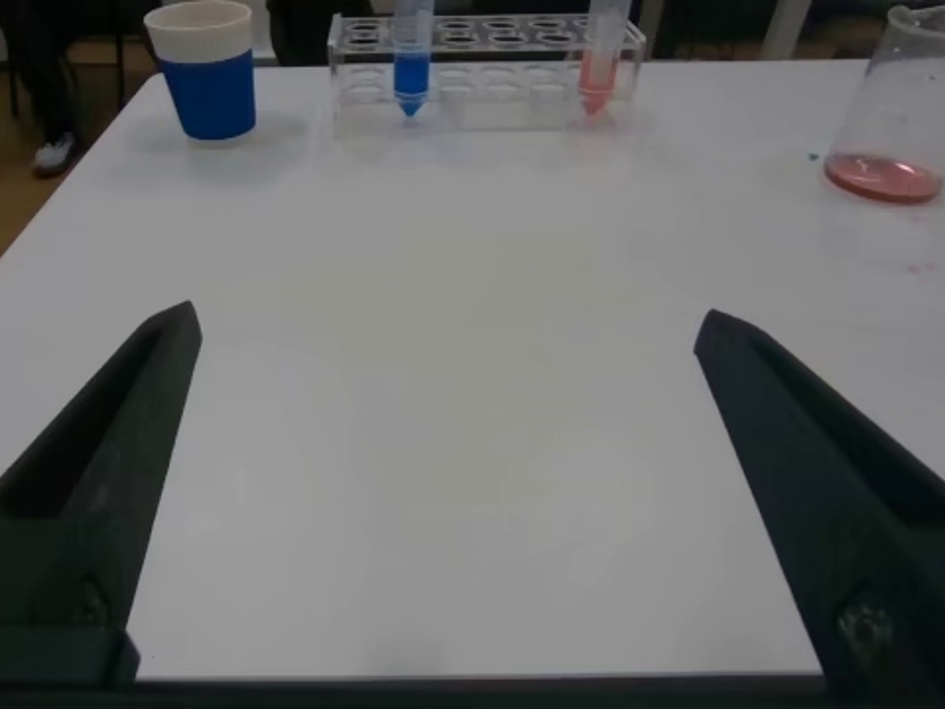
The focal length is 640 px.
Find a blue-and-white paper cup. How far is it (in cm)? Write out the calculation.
Position in the image: (217, 101)
Endpoints: (164, 71), (250, 68)
Apparent size = √((250 − 164)² + (71 − 68)²) = 86 px
Real size ≈ 6.2 cm
Depth = focal length × real size ÷ apparent size = 640 × 6.2 ÷ 86 = 46.1 cm
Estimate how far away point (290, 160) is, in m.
0.484
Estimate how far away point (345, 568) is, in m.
0.241
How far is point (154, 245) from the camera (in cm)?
40.1
